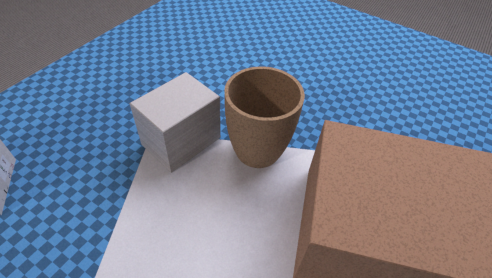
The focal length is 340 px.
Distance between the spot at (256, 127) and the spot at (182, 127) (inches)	2.9in
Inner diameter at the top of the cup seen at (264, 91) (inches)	2.7in
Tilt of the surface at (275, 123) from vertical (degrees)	1°
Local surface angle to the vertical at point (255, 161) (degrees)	15°
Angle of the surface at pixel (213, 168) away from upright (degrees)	90°
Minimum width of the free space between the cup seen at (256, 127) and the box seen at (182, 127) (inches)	0.3in
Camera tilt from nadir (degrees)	41°
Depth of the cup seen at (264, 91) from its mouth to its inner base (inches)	3.4in
